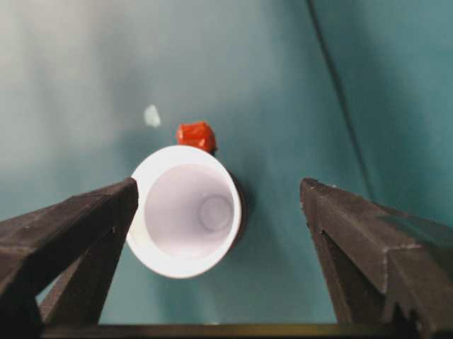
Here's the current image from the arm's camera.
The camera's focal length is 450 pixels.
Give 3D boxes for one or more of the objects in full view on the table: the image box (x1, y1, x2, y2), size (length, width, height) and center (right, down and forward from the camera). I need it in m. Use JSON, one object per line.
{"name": "white cup", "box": [127, 145, 242, 278], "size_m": [0.080, 0.068, 0.087], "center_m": [-0.022, 0.030, 0.316]}

